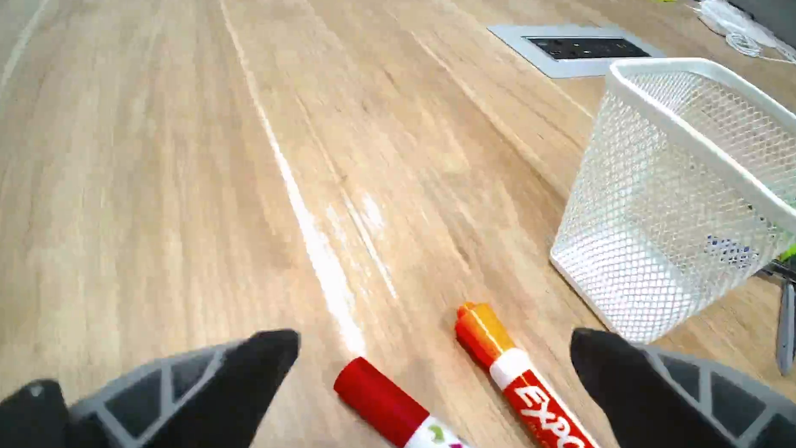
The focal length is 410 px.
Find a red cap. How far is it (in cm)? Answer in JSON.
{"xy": [363, 385], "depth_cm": 15.1}
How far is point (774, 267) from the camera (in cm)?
24.9
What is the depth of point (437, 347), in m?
0.18
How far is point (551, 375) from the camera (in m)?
0.18
